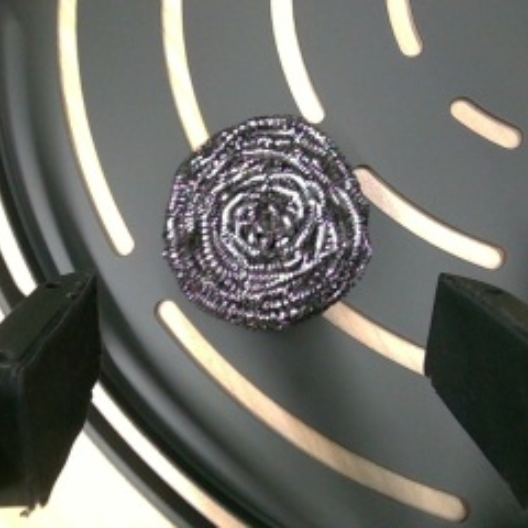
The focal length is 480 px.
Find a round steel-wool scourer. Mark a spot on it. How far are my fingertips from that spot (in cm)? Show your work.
Where the fingertips would meet: at (254, 291), depth ≈ 11.2 cm
Round steel-wool scourer: at (267, 240), depth ≈ 12.5 cm
Ahead = object depth − fingertip depth = 12.5 − 11.2 = 1.3 cm
Right of the fingertips ≈ 0.4 cm
Down from the fingertips ≈ -1.2 cm
Total distance = √(ahead² + right² + down²) = √(1.3² + 0.4² + (-1.2)²) = 1.8 cm
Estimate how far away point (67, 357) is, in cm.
8.0
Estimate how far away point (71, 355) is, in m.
0.082
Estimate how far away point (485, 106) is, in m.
0.161
